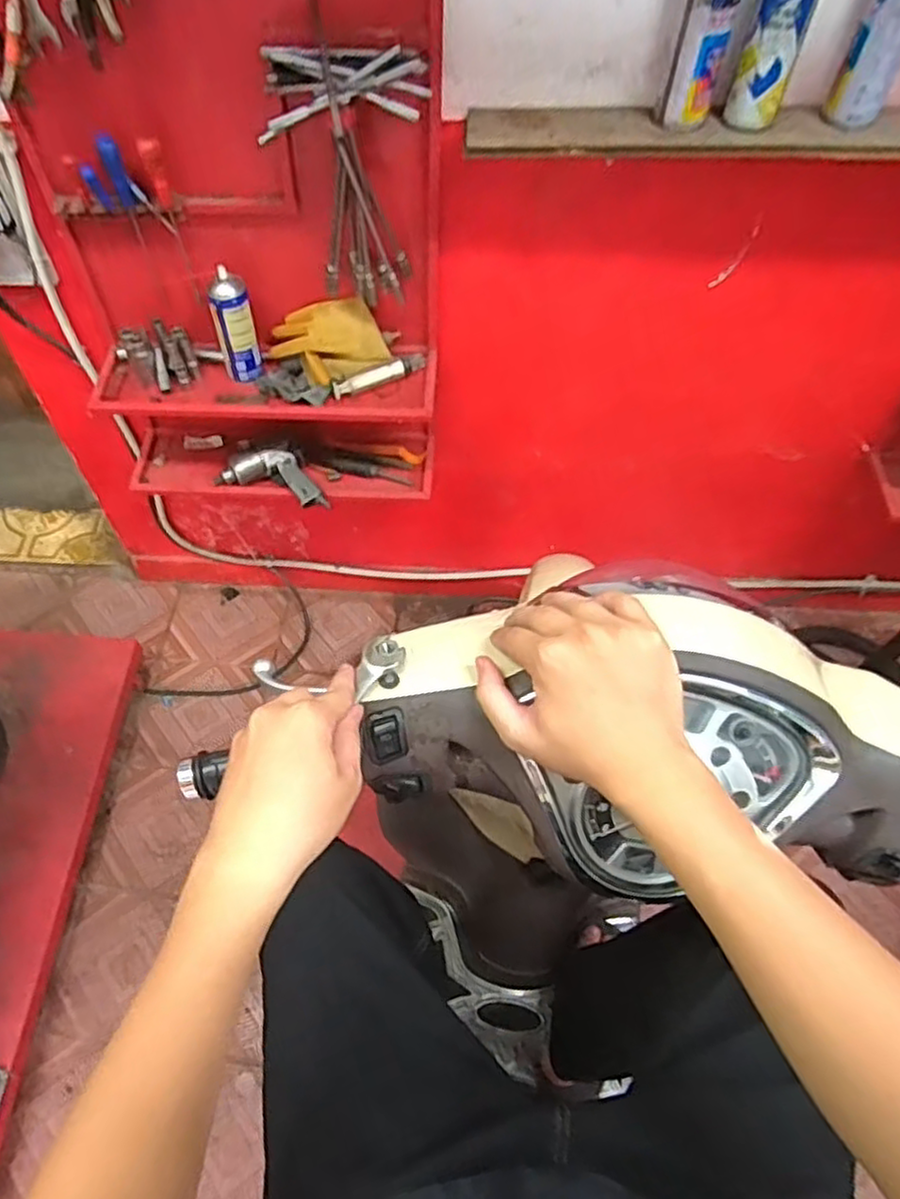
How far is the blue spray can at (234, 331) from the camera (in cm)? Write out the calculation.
Edges: (220, 264), (247, 384)
Real size ≈ 20.3 cm
Apparent size = sqrt((247 - 220)^2 + (384 - 264)^2) = 123 px
Focal length ≈ 710 px
Depth = focal length * real size / apparent size = 710 * 20.3 / 123 = 117.2 cm
